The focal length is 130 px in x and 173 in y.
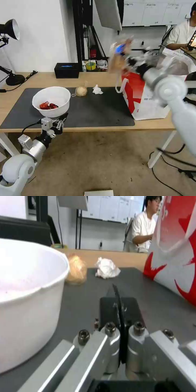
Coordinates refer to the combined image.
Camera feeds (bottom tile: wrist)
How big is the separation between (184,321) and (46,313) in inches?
12.70

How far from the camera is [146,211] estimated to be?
7.042 feet

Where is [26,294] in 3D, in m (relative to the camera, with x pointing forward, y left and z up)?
(0.142, 0.076, -0.001)

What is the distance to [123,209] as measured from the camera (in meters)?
3.04

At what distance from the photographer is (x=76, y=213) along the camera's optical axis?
2.53 m

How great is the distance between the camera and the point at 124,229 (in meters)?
3.37

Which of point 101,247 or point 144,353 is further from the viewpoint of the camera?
point 101,247

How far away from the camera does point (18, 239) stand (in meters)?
0.54

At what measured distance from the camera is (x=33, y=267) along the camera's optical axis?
0.971 ft

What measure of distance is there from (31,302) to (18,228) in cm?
47.7

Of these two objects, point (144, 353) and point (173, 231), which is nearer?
point (144, 353)

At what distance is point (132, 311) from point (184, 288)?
389 millimetres

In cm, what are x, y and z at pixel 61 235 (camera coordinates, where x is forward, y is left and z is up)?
(270.6, 74.2, 89.0)

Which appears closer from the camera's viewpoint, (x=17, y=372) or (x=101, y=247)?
(x=17, y=372)

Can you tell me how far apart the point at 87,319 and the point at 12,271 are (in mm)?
184

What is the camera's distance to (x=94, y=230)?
3.06m

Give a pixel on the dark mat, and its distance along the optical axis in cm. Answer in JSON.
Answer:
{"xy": [147, 297], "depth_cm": 40.4}

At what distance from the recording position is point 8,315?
5.60 inches
